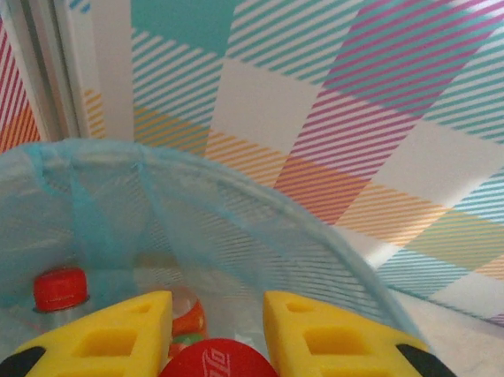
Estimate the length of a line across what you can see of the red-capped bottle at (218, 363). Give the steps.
Actual size: about 2.2 cm
Edges: (168, 363), (269, 363)
Size in the image = 269 - 168 = 101 px
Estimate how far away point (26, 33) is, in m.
0.30
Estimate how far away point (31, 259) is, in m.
0.19
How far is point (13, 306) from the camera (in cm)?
20.5
